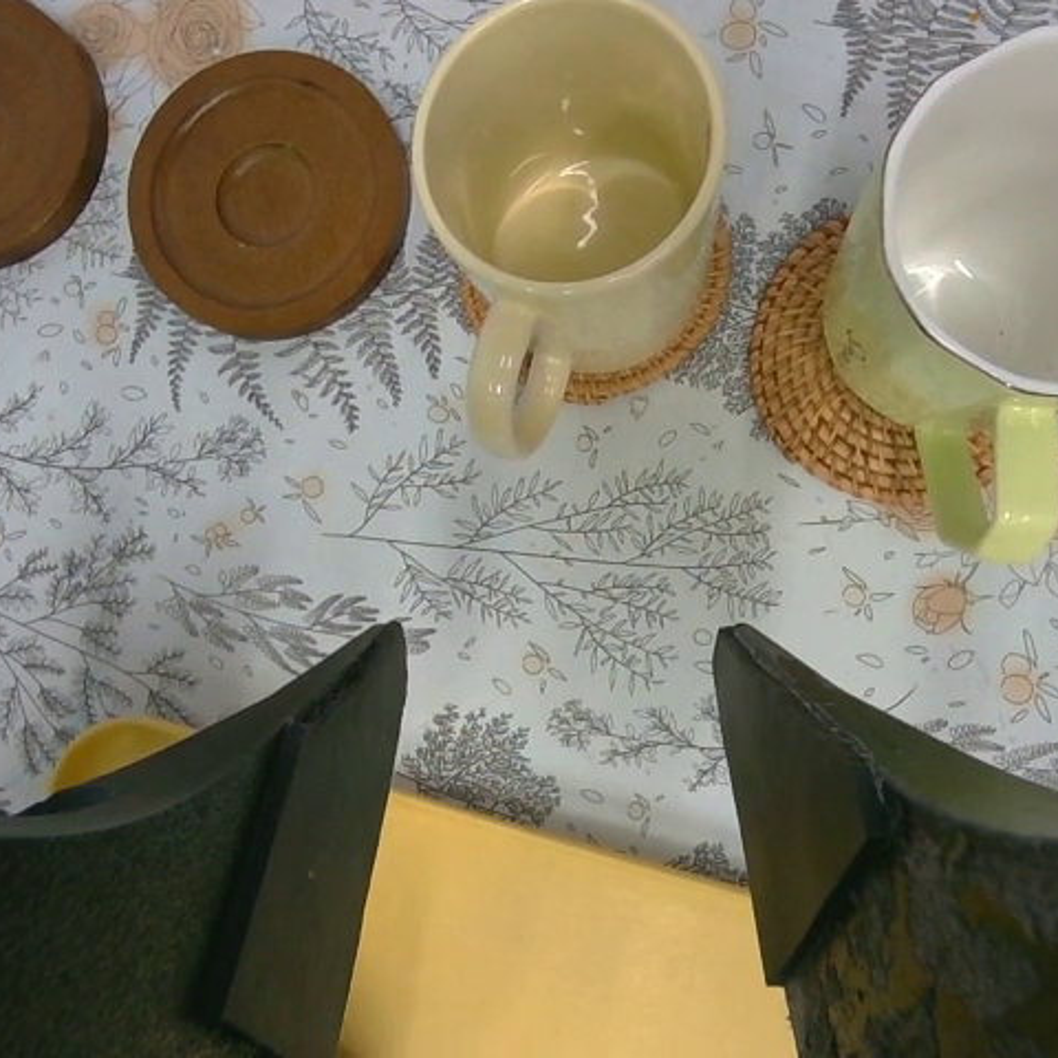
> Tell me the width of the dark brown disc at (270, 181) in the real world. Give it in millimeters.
107 millimeters.
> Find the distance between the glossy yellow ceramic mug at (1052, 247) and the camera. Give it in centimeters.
25.6 centimeters.
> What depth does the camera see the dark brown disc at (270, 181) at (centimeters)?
32.7 centimeters.
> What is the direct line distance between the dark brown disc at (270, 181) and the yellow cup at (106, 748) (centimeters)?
22.3 centimeters.
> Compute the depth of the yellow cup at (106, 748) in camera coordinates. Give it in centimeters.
32.1 centimeters.
